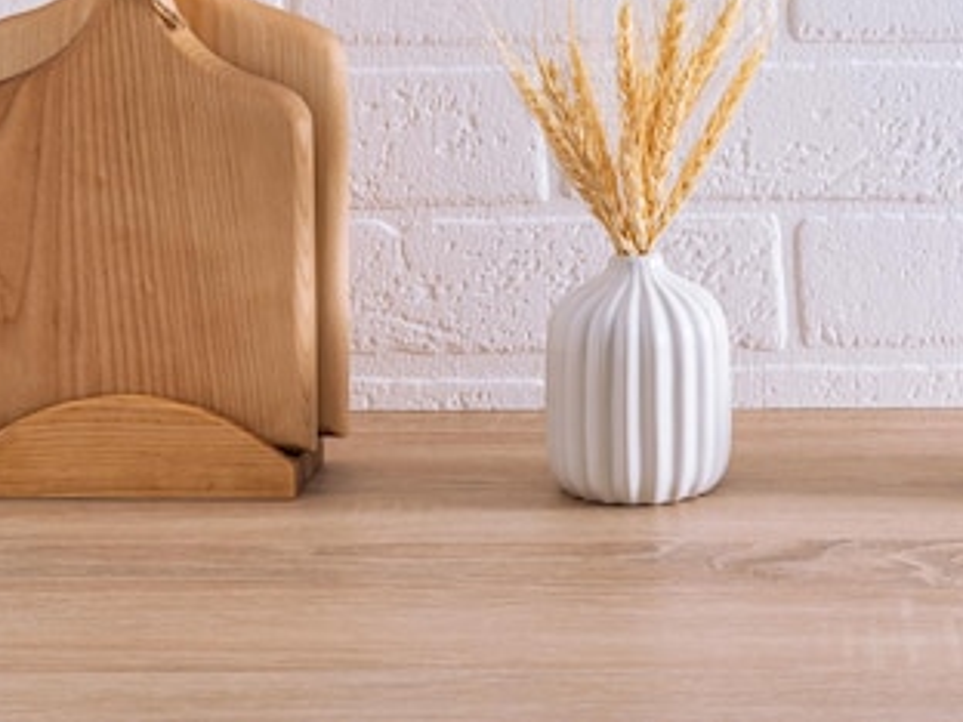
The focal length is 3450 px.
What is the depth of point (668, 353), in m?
1.650
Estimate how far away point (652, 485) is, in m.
1.655
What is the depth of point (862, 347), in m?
1.852
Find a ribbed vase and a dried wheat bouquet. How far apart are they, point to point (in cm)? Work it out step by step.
Ribbed vase: at (637, 387), depth ~ 165.1 cm
Dried wheat bouquet: at (646, 112), depth ~ 167.3 cm
Gap in the image plane ~ 13.1 cm
Depth gap = 167.3 - 165.1 = 2.2 cm
Distance = sqrt(gap in the image plane**2 + depth gap**2) = sqrt(13.1**2 + 2.2**2) = 13.3 cm
